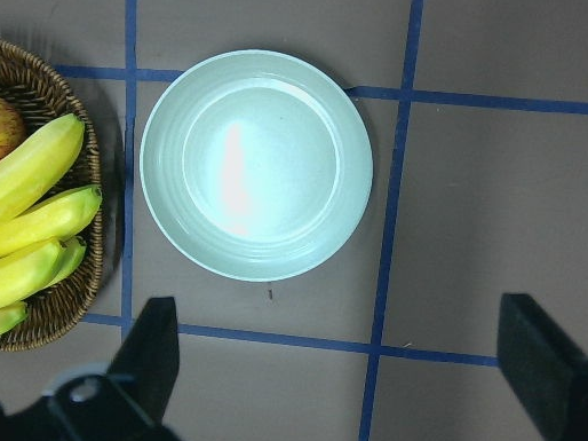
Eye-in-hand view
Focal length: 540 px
[INFO] the plate breadth (cm): 20
